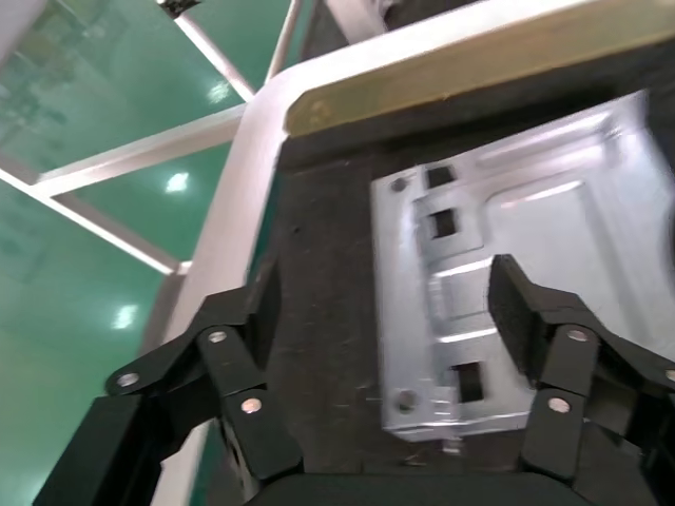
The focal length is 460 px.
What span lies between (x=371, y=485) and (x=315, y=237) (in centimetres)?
17.0

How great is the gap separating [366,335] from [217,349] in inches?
3.59

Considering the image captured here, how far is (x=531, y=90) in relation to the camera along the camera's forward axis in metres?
0.220

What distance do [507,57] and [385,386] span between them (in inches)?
7.09

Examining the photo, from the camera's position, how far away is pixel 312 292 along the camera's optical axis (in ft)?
0.711

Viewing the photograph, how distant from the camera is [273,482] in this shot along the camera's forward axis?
0.074 meters

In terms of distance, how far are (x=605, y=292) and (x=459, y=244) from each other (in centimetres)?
6.0

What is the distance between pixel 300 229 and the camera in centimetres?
24.2

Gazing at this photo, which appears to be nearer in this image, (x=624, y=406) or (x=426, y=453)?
(x=624, y=406)

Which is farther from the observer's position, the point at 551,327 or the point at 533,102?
the point at 533,102

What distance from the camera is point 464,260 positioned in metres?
0.192

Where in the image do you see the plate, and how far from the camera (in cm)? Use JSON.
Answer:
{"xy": [542, 241], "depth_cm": 18.4}

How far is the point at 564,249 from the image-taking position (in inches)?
7.00

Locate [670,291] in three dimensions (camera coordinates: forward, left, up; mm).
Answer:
(154, -116, -13)

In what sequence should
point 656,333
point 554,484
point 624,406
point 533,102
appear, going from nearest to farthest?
point 554,484 < point 624,406 < point 656,333 < point 533,102

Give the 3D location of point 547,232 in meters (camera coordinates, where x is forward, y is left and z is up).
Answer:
(0.185, -0.086, 0.008)

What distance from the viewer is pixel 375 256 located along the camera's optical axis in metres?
0.210

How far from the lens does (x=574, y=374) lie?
0.097 metres
